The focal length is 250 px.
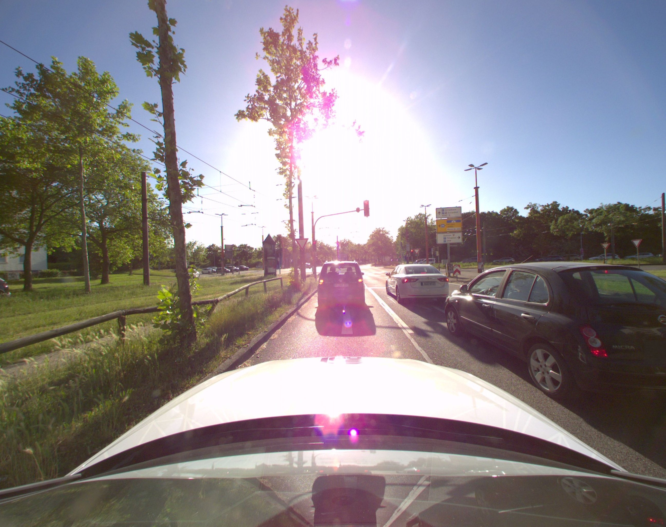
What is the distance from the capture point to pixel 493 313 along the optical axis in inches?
152

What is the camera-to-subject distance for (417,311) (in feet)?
25.5

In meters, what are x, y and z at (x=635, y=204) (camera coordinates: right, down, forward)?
(60.30, -11.47, 50.44)

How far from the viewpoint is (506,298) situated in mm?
3700

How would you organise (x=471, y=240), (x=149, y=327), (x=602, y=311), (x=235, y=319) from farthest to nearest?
(x=471, y=240)
(x=235, y=319)
(x=149, y=327)
(x=602, y=311)

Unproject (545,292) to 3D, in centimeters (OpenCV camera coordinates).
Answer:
(256, 37, 307)

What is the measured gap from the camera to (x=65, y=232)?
80.3ft

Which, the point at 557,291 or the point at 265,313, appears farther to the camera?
the point at 265,313

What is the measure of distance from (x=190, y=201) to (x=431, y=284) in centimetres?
750

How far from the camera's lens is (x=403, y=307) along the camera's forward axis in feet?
27.6

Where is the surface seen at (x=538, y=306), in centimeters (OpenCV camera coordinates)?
(245, 53, 303)

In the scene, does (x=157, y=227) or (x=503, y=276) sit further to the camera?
(x=157, y=227)

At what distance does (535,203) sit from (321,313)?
3028 inches

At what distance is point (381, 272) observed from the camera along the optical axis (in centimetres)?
3845

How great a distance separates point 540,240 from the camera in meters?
61.3

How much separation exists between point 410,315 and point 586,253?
7183 cm

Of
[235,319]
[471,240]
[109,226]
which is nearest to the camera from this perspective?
[235,319]

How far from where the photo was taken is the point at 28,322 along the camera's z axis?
657 centimetres

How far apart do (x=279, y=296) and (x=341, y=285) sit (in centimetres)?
229

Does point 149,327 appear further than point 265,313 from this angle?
No

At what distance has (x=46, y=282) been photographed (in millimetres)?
29293

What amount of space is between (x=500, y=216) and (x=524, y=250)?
32.3 feet

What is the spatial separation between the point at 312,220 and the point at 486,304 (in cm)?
3811
